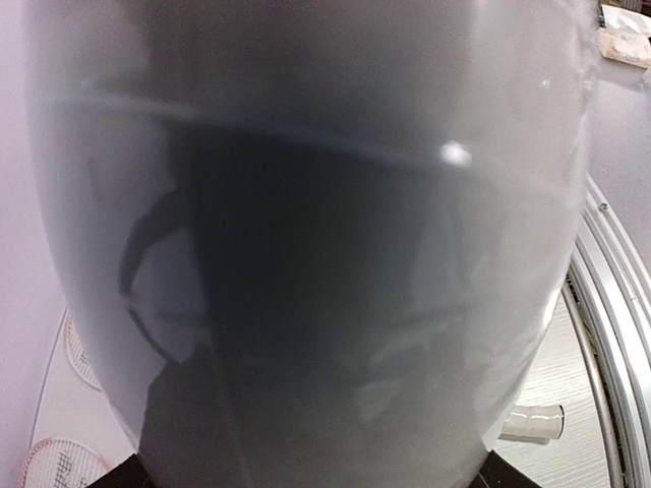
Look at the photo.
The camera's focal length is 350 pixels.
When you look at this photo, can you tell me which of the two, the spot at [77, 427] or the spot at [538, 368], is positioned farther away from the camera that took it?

the spot at [77, 427]

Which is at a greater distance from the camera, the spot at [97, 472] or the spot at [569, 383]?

the spot at [97, 472]

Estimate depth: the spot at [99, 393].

about 14.3 in

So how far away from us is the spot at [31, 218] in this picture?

about 18.0 in

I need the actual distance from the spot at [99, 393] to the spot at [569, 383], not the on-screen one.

about 21.2 in

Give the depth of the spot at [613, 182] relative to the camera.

about 13.3 in

